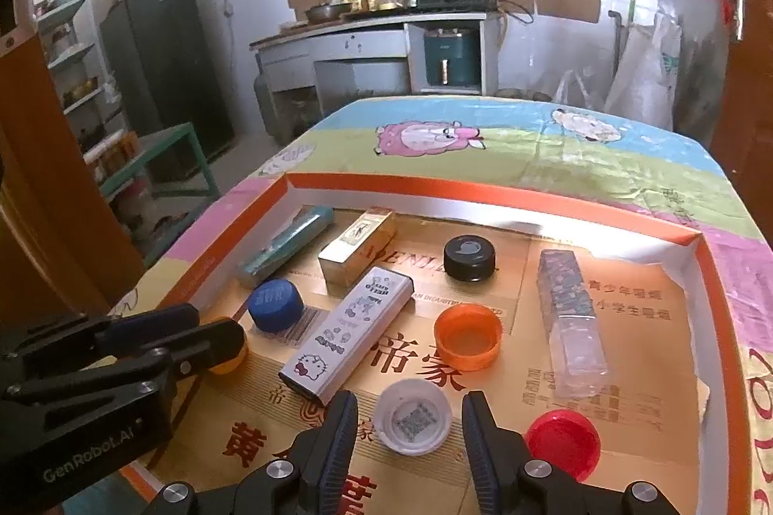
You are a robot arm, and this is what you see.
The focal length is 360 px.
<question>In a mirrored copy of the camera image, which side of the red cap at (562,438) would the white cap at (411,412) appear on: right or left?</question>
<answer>right</answer>
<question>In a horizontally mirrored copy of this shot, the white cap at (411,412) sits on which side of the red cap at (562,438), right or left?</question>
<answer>right</answer>
